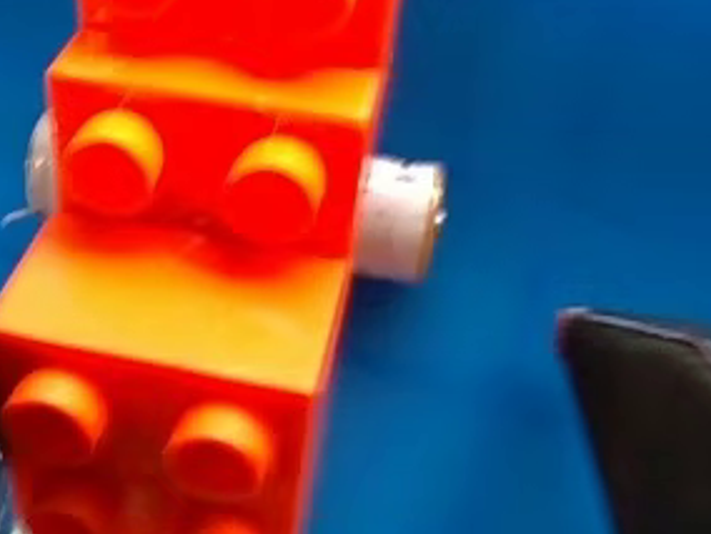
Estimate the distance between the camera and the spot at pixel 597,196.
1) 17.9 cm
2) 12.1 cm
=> 2
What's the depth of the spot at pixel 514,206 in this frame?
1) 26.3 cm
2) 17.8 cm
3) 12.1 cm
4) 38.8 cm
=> 3
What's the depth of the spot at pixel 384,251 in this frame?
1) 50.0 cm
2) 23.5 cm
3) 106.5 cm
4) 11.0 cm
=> 4
